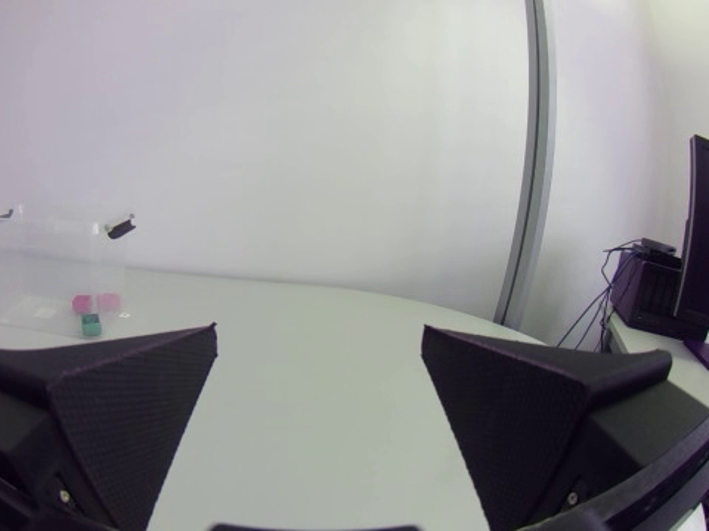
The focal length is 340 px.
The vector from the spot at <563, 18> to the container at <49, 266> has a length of 158.6 cm.
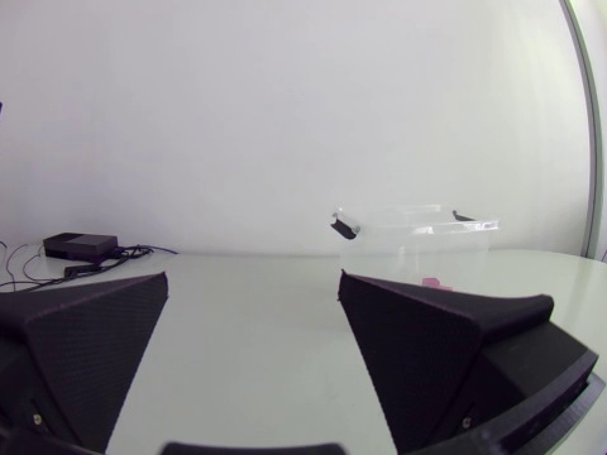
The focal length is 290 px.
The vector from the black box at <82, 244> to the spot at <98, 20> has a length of 77.6 cm.
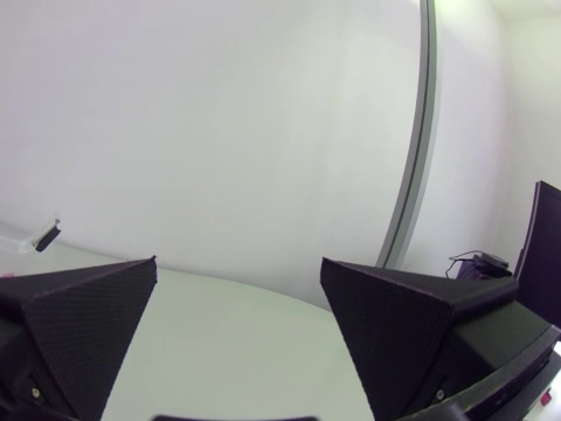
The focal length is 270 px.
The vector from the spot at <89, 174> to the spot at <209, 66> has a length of 44.9 cm.
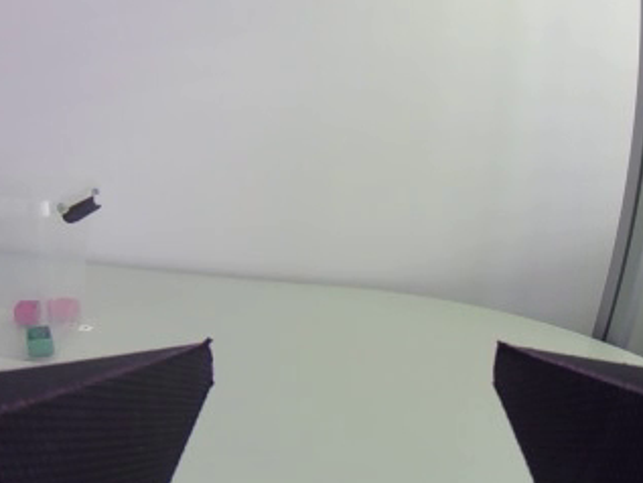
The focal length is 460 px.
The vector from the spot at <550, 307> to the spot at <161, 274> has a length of 77.2 cm.
